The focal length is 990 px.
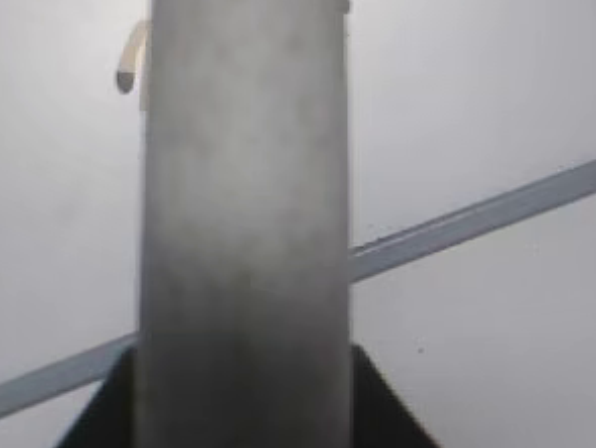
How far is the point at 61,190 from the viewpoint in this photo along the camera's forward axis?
0.271m

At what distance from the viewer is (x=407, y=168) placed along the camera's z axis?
27.2cm

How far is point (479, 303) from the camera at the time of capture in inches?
10.98

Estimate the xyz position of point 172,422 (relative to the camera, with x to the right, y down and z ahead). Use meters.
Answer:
(-0.011, 0.018, 0.089)

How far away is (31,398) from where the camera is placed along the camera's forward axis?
274 mm

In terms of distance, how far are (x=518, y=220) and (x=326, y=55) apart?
0.192 meters

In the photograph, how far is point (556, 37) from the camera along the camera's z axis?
0.271 metres

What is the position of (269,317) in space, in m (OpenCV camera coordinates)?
(-0.003, 0.008, 0.087)

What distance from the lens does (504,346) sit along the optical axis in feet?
0.917

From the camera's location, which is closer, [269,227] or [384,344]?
[269,227]

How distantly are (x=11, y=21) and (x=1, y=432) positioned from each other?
115mm

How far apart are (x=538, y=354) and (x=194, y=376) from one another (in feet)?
0.681

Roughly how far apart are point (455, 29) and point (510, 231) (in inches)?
2.27

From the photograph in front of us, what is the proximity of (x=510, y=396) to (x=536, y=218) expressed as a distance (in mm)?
50

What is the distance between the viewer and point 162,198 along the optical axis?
0.090 meters

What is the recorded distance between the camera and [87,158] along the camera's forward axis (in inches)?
10.65

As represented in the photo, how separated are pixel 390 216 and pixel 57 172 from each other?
9.3cm

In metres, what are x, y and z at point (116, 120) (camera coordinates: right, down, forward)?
(-0.050, -0.029, 0.270)

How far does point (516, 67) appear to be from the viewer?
0.271 m

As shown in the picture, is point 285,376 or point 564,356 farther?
point 564,356
